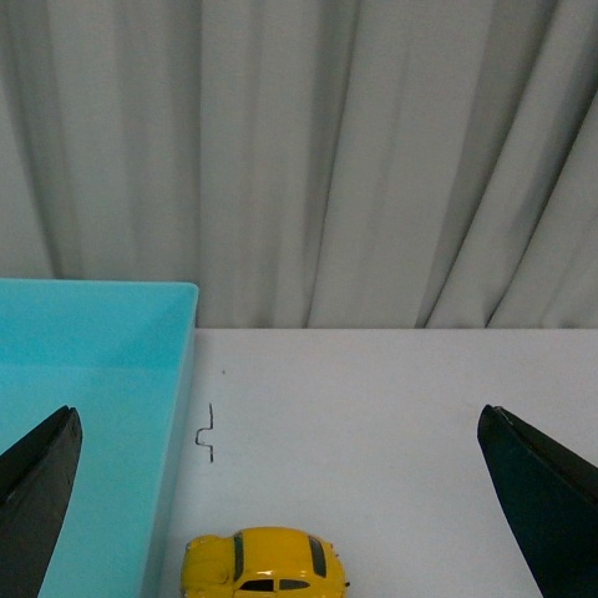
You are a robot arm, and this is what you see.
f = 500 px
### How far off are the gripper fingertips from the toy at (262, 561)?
around 9.4 inches

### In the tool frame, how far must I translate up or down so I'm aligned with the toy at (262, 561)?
down by 8.4 inches

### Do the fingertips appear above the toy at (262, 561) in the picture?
yes

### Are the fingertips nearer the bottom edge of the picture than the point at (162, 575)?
no

